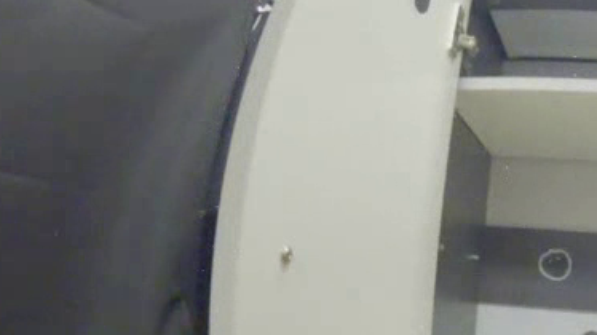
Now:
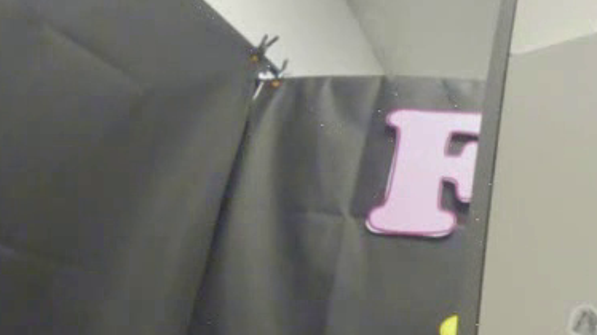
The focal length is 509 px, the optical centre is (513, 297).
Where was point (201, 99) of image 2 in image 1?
[203, 34]
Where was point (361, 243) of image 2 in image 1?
hidden
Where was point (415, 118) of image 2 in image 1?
hidden
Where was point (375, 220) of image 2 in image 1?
hidden
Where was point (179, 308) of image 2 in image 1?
[185, 222]
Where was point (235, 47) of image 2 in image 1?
out of view
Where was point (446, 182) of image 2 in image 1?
hidden
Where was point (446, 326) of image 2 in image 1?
hidden
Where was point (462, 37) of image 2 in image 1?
out of view
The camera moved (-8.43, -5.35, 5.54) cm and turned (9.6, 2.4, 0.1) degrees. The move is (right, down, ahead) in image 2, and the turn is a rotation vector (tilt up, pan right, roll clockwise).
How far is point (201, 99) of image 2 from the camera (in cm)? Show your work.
Same point in image 1: (203, 34)
Lens distortion: too large to triangulate
Estimated depth ≈ 92.4 cm
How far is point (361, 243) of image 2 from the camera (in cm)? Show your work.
Same point in image 1: hidden, so can't triangulate
Estimated depth ≈ 100.4 cm
